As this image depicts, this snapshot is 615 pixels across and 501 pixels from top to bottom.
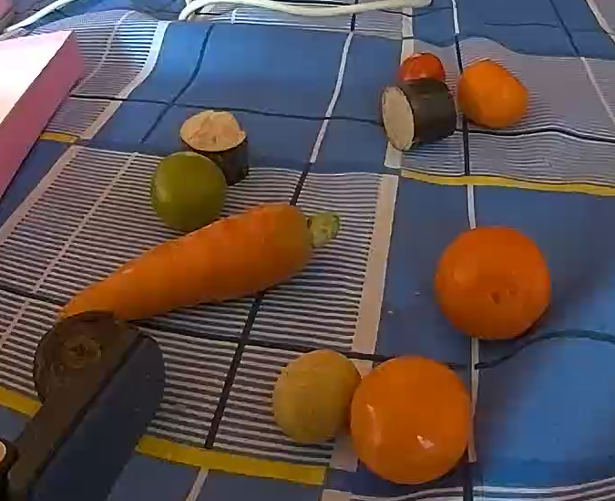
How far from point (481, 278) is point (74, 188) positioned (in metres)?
0.20

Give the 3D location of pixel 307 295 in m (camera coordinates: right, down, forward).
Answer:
(0.000, 0.017, 0.212)

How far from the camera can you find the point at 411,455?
13.9cm

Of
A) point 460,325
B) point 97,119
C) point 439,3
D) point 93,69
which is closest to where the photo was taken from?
point 460,325

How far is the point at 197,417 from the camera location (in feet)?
0.57

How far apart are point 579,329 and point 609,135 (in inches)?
6.10

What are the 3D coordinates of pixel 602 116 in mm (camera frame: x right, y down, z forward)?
(175, -77, 294)

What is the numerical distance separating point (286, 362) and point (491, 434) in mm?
71

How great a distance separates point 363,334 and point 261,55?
8.85 inches

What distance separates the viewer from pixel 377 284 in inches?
8.40

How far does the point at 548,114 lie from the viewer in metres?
0.30

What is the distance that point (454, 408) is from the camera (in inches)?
5.67

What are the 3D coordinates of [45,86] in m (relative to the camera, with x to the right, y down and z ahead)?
(-0.160, -0.090, 0.298)

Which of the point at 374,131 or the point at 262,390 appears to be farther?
the point at 374,131

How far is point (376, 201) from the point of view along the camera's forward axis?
0.25m

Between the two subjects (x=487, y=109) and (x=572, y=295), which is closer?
(x=572, y=295)

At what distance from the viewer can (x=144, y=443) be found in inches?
6.52

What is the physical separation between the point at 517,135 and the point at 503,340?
145mm

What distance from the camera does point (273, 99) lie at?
1.055ft

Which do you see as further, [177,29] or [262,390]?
[177,29]

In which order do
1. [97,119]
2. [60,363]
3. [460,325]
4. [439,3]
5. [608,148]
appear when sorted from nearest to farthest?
1. [60,363]
2. [460,325]
3. [608,148]
4. [97,119]
5. [439,3]

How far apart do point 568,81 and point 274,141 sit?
0.642 feet

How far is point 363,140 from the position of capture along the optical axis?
289mm
